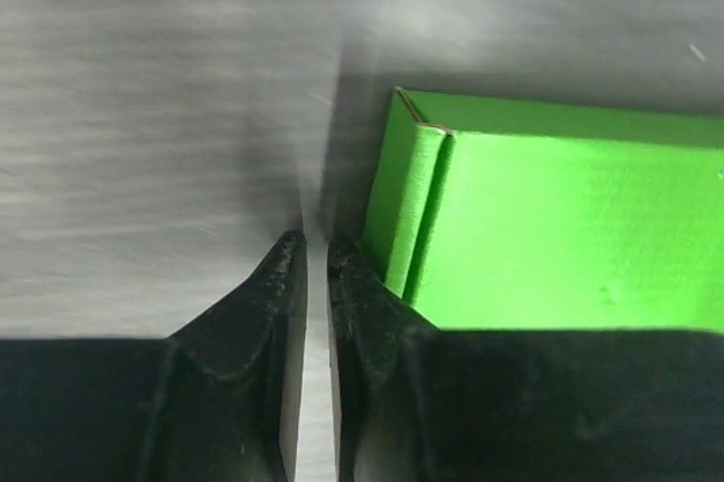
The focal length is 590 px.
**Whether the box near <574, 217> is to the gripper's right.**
Yep.

